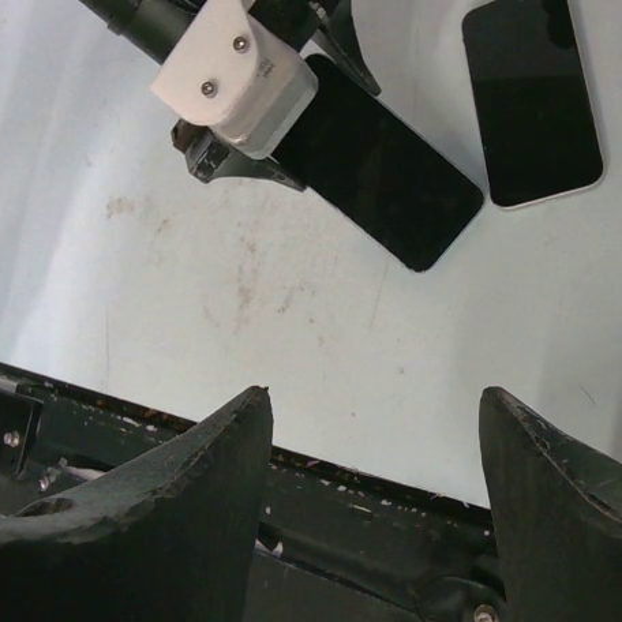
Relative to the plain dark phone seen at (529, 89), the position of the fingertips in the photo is lower.
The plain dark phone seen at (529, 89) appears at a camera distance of 375 mm.
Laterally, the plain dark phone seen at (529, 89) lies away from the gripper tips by 99 mm right.
